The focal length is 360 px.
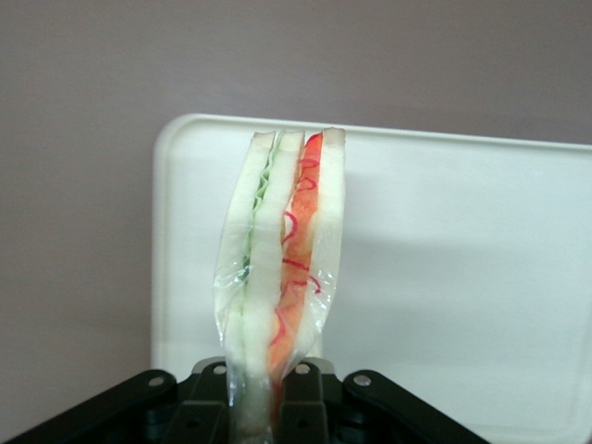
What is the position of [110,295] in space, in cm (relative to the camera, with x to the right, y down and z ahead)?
(-16.0, 5.9, 30.4)

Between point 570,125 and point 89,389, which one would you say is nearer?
point 570,125

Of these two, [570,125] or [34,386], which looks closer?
[570,125]

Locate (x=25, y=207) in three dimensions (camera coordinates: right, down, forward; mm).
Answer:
(-224, -16, 293)

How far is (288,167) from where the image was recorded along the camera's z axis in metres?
0.146

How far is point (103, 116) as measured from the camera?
282 millimetres

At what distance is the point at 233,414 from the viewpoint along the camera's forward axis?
10.8 cm

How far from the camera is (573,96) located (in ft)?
0.916

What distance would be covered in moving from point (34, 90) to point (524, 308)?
437 mm

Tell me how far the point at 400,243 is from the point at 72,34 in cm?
30.4

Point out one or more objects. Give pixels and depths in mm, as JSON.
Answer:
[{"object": "tray", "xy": [462, 278], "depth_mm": 300}, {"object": "sandwich", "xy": [282, 278], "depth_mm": 123}]

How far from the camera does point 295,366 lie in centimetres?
11.9

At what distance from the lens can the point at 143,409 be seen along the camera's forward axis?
102 millimetres

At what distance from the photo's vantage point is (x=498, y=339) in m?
0.308

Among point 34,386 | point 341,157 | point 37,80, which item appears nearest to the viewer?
point 341,157

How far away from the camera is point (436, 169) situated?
287 millimetres

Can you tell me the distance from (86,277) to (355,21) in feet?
0.987

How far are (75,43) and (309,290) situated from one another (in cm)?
28.3
